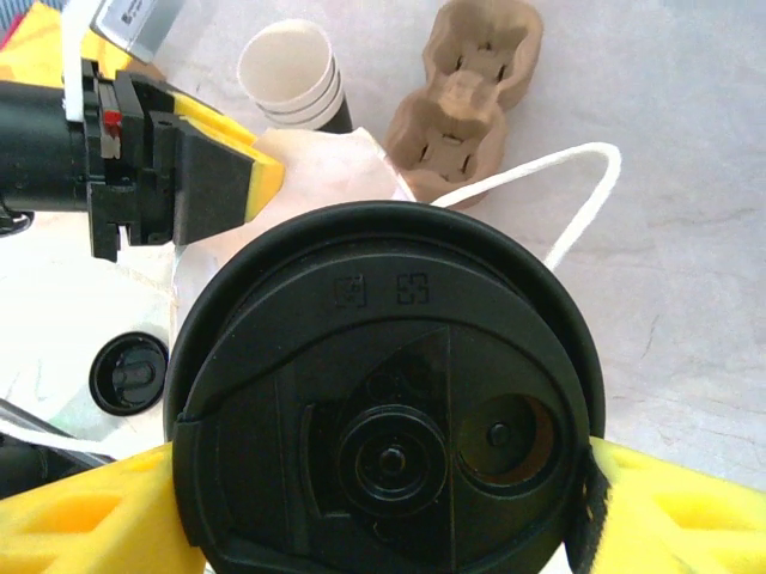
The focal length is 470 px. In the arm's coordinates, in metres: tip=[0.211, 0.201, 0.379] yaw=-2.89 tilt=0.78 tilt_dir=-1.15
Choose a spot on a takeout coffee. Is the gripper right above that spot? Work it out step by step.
Takeout coffee: pixel (389, 419)
Going straight down, the gripper lands at: (385, 465)
Error right in the picture ~ 0.004 m
Error up in the picture ~ 0.008 m
Picture right, in the arm's axes = (cos(yaw), sin(yaw)) = (cos(-2.89), sin(-2.89)) = (-0.969, -0.249)
Picture up, in the arm's axes = (-sin(yaw), cos(yaw)) = (0.249, -0.969)
Move = error right * picture right + error up * picture up = 0.004 * (-0.969, -0.249) + 0.008 * (0.249, -0.969) = (-0.002, -0.009) m
Target = tip + move = (0.211, 0.201) + (-0.002, -0.009) = (0.209, 0.192) m
Distance to move = sqrt((-0.002)**2 + (-0.009)**2) = 0.009 m
Lined up (within 0.02 m)? 0.009 < 0.02, so yes
